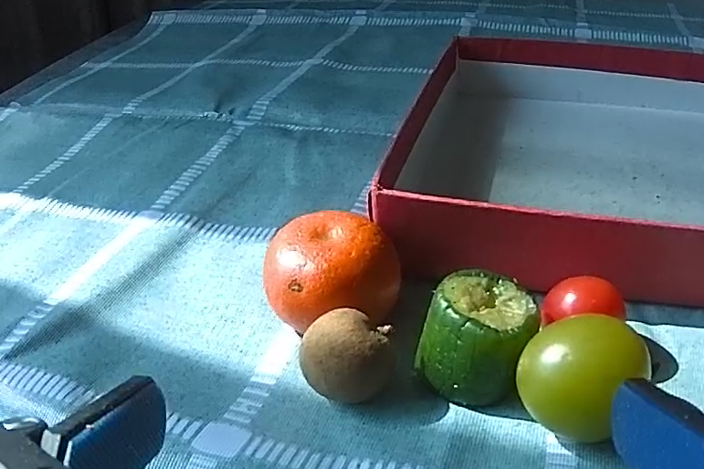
the brown ball near (343, 352) aperture needed: 2.6cm
range to the red cherry tomato near (582, 294): 19.5cm
camera-to-shallow red box near (688, 179) distance: 29.7cm
the brown ball near (343, 352) camera distance: 18.3cm
spatial distance the brown ball near (343, 352) to the red cherry tomato near (582, 294): 7.2cm
